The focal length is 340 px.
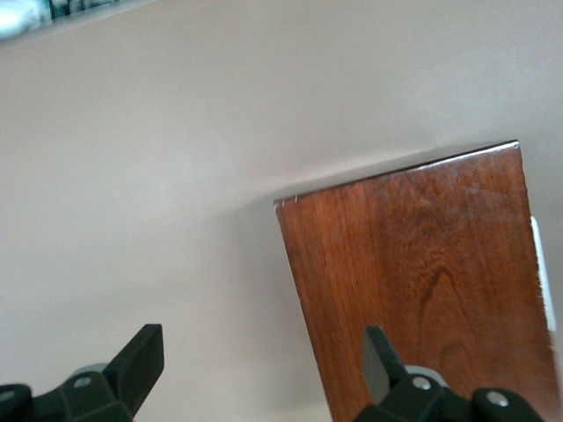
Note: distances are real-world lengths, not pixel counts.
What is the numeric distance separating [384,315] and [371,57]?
399 millimetres

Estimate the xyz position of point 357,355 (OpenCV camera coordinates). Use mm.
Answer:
(85, 163, 393)

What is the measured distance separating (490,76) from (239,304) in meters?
0.565

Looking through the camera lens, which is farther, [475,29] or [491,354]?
[475,29]

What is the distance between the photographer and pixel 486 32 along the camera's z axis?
0.525 meters

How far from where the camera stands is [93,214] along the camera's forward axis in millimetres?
615

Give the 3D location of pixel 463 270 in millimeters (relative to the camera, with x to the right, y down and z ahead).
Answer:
(195, 60, 369)

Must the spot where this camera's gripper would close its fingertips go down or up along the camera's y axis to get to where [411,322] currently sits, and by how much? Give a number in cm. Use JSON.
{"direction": "down", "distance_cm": 5.9}

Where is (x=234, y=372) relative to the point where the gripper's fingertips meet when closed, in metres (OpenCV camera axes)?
(-0.083, 0.234, 0.474)

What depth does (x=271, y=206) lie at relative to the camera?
589 mm

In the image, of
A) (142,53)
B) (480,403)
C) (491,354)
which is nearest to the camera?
(480,403)

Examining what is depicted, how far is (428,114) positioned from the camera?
1.800 feet

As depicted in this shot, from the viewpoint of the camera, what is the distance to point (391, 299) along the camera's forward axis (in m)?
0.379

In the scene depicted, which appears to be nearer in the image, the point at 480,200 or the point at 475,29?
the point at 480,200

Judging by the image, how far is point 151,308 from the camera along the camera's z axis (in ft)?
2.075

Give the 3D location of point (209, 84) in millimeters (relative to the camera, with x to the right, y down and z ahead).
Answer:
(-124, -217, 567)

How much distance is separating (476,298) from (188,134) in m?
0.487

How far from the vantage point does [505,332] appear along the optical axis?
1.235ft

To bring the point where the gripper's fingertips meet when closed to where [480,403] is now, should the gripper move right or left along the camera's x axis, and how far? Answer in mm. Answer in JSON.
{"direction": "right", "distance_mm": 65}

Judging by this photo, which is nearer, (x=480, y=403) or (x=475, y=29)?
(x=480, y=403)

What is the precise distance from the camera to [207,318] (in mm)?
627

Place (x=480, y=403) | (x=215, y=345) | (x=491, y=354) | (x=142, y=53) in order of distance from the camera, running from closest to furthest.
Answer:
(x=480, y=403) → (x=491, y=354) → (x=142, y=53) → (x=215, y=345)

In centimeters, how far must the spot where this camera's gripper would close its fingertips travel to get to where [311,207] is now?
22.0

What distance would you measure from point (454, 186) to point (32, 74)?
69.2 centimetres

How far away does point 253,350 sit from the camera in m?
0.630

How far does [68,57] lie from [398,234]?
610mm

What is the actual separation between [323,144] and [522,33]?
34.6 cm
